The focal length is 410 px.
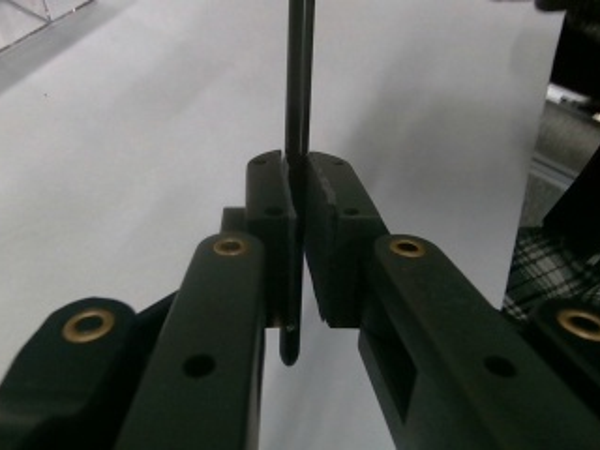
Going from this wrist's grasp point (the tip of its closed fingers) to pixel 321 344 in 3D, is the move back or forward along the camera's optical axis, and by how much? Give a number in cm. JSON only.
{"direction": "forward", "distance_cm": 6.3}

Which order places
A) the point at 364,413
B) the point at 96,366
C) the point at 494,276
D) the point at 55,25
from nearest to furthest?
the point at 96,366 < the point at 364,413 < the point at 494,276 < the point at 55,25

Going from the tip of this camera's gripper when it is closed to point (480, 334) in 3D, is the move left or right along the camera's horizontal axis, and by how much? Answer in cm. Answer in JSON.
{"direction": "right", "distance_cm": 2.9}

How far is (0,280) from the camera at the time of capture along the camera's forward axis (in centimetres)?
15.6

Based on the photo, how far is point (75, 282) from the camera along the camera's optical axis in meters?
0.162

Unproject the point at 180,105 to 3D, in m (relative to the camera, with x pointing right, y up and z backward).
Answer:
(-0.068, 0.068, -0.226)

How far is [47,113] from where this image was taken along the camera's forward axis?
8.07 inches

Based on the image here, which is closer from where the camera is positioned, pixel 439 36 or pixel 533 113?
pixel 533 113

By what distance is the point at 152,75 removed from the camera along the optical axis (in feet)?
0.773

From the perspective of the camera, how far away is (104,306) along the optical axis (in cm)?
6.6

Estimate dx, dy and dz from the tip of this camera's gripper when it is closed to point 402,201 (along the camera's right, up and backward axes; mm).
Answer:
(57, 8, -114)

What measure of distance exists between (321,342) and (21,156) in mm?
167

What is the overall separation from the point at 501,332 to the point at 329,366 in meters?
0.114

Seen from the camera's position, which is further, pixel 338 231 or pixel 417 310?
pixel 338 231

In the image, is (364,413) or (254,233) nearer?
(254,233)

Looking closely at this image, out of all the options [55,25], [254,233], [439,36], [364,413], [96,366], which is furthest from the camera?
[439,36]

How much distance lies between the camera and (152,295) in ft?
0.543

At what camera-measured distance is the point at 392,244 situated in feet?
0.272

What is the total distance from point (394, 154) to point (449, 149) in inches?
1.48

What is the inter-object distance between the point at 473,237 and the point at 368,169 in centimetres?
6.5

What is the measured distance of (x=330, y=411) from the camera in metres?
0.157

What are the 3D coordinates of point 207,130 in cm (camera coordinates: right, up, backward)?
(-5.1, 5.2, -22.1)

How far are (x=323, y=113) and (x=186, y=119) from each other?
0.266ft

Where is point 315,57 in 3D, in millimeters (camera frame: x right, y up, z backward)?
(10, 113, -276)

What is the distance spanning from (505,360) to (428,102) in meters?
0.245

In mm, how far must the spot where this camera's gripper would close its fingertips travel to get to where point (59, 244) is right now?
119

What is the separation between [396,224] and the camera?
0.697 feet
